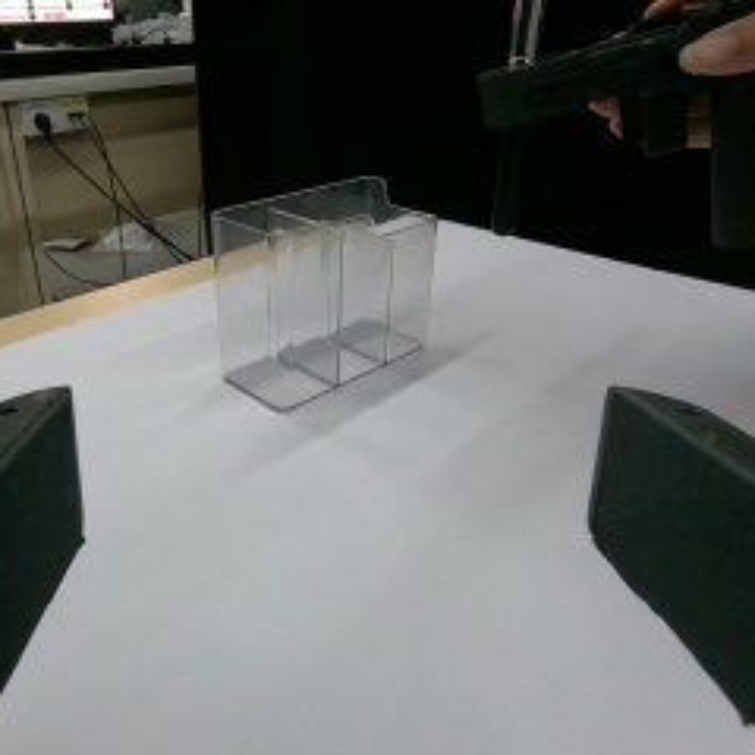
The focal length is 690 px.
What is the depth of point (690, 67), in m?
0.276
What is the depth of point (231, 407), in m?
0.385
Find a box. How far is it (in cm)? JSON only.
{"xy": [325, 290], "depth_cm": 36.2}
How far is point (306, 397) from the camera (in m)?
0.387
